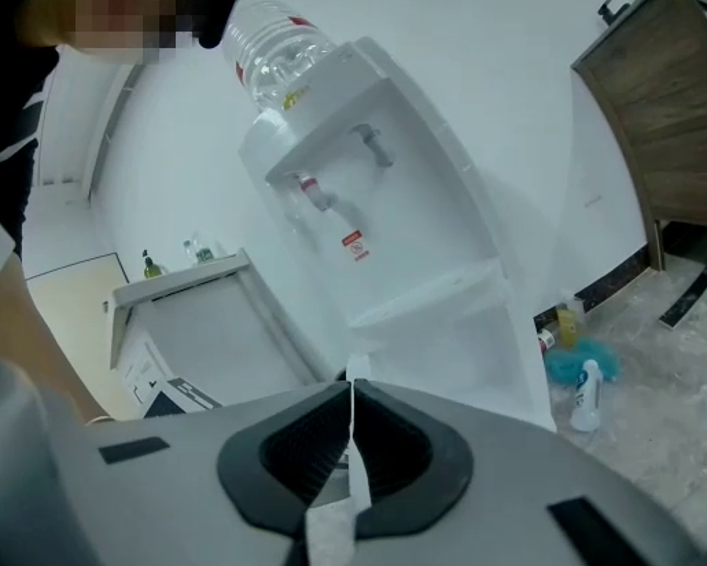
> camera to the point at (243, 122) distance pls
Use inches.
22.8 in.
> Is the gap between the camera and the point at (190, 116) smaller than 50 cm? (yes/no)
No.
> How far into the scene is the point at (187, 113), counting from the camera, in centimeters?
62.6 cm.
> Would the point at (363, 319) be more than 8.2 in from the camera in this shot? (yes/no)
Yes.
